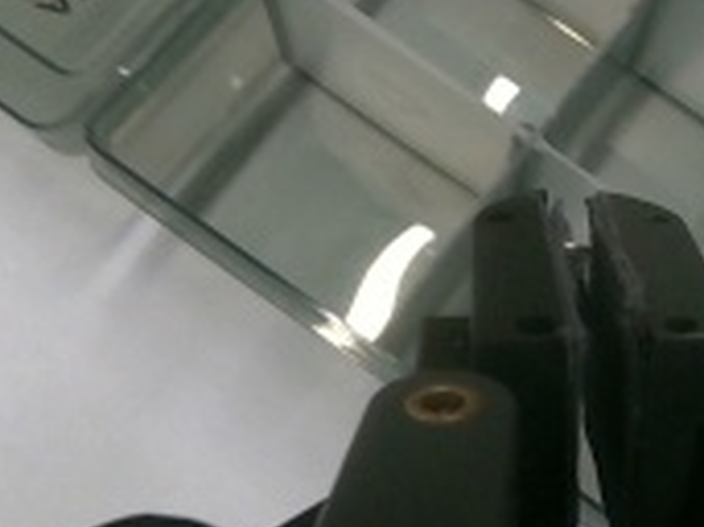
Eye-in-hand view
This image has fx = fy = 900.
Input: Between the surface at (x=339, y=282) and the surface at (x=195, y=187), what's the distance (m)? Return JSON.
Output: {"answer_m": 0.04}
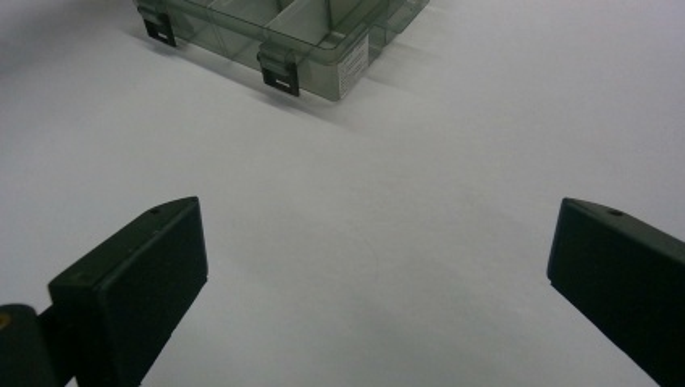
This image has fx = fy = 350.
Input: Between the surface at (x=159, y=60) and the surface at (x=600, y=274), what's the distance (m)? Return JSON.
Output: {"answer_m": 0.30}
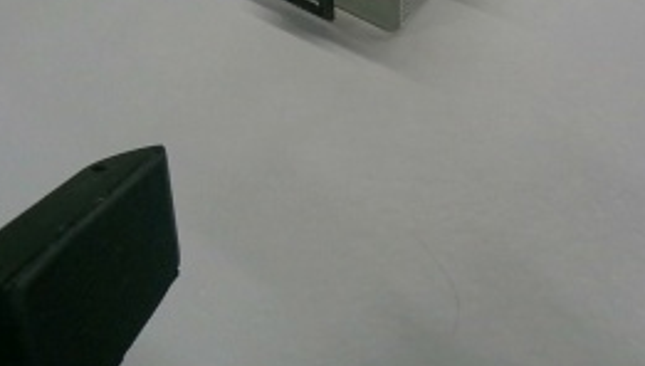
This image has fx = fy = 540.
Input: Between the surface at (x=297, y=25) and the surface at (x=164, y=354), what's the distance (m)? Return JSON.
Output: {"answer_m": 0.13}
